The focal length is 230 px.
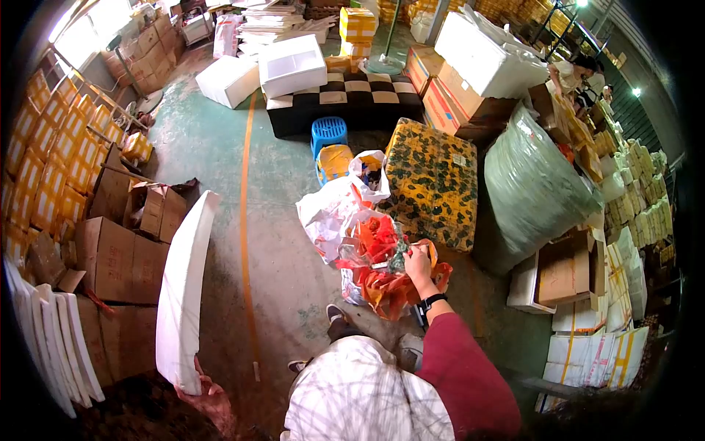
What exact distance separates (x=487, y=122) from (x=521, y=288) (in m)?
1.309

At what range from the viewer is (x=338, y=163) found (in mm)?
1423

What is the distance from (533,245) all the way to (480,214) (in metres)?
0.604

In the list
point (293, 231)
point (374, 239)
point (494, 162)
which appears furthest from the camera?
point (293, 231)

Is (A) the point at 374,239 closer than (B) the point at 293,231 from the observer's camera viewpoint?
Yes

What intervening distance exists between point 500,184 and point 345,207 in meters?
0.913

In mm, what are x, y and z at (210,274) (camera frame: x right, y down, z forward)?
(-967, 414, 1359)

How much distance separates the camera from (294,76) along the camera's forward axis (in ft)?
4.172

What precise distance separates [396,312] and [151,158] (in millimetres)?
2325

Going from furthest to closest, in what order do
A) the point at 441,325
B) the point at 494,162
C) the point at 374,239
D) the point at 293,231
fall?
the point at 293,231 > the point at 494,162 > the point at 374,239 > the point at 441,325

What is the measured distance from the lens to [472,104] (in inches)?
45.88

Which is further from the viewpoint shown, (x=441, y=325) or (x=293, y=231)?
(x=293, y=231)

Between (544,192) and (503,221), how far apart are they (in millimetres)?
359

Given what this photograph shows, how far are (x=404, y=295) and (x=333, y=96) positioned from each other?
1369 millimetres

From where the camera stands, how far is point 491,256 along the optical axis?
5.077 ft

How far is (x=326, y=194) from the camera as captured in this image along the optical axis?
122.9 cm

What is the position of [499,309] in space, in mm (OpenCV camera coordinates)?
(1256, 759, 1414)

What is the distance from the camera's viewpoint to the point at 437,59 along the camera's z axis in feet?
4.534

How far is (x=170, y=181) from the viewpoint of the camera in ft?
4.834

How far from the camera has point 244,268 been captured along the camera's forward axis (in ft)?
4.543

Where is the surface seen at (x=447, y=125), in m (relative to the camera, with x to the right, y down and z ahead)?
(0.706, -0.630, 1.367)

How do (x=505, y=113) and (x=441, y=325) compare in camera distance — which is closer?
(x=441, y=325)

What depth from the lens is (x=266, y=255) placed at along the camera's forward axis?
4.749 feet
